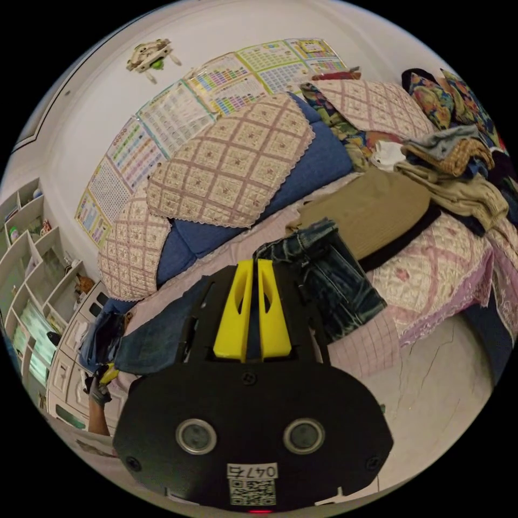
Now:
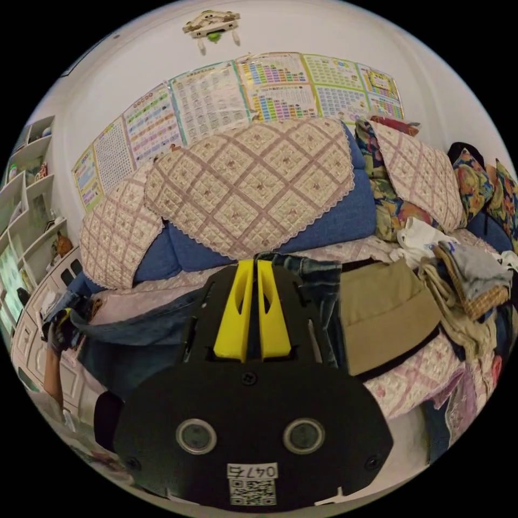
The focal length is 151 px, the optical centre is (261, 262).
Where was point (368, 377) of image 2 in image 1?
[379, 262]
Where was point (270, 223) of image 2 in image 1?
[255, 185]
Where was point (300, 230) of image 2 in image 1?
[281, 183]
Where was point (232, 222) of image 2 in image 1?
[224, 196]
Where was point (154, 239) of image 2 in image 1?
[165, 238]
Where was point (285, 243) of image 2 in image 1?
[272, 198]
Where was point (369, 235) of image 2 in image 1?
[348, 172]
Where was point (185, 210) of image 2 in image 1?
[185, 203]
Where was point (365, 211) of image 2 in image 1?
[333, 151]
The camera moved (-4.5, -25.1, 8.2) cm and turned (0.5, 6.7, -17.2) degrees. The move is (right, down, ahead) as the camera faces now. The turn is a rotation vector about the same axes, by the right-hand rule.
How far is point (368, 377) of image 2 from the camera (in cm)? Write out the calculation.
Same point in image 1: (379, 262)
Lens distortion: too large to triangulate
Depth ≈ 30.6 cm
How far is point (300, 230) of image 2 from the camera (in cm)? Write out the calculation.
Same point in image 1: (281, 183)
Lens distortion: too large to triangulate
Depth ≈ 74.7 cm
